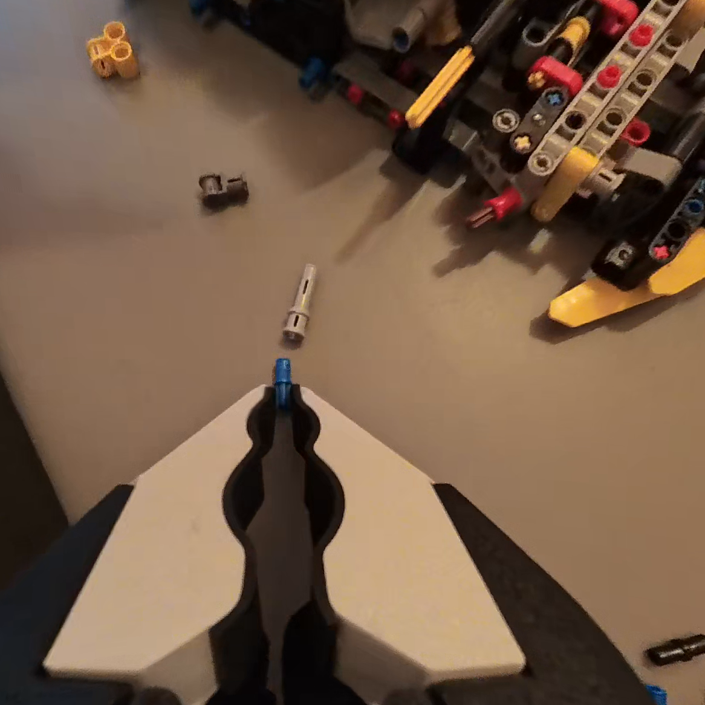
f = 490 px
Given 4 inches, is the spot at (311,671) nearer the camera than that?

No

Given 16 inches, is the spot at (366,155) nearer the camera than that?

Yes

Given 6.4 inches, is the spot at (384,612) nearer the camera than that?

Yes

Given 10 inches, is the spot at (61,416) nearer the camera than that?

Yes

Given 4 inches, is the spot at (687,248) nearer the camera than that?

No

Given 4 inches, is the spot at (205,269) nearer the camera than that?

No

